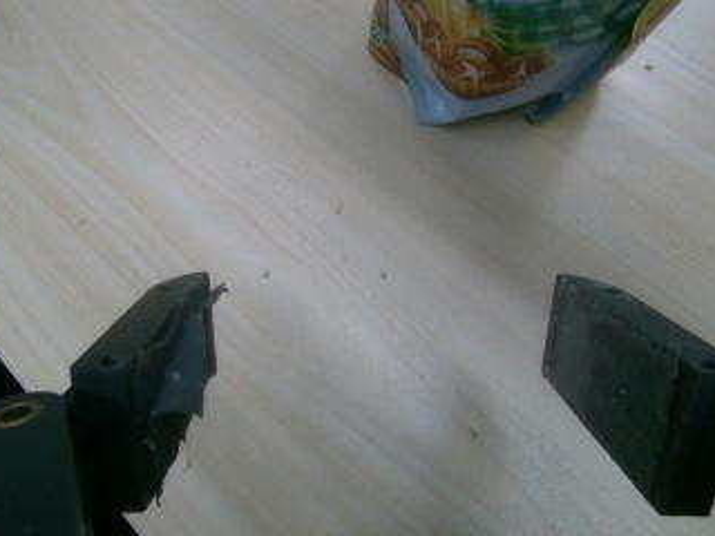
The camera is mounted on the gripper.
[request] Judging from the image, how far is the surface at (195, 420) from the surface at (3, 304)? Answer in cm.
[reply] roughly 6.5 cm
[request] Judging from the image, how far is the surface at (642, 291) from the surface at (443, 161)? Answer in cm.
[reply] roughly 7.0 cm
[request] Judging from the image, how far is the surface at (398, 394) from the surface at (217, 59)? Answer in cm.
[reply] roughly 13.4 cm
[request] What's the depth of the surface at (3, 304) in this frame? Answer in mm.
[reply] roughly 129 mm
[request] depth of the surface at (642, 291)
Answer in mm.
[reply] roughly 144 mm
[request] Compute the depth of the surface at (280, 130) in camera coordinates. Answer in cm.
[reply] roughly 16.1 cm
